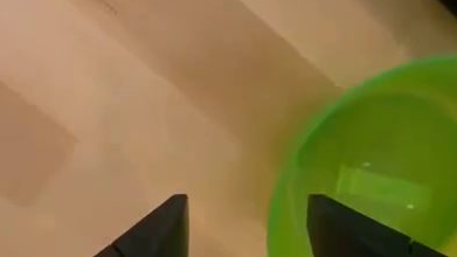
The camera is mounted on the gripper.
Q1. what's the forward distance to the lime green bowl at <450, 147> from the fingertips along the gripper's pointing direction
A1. 0.067 meters

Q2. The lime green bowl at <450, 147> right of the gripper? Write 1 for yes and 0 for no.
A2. 1

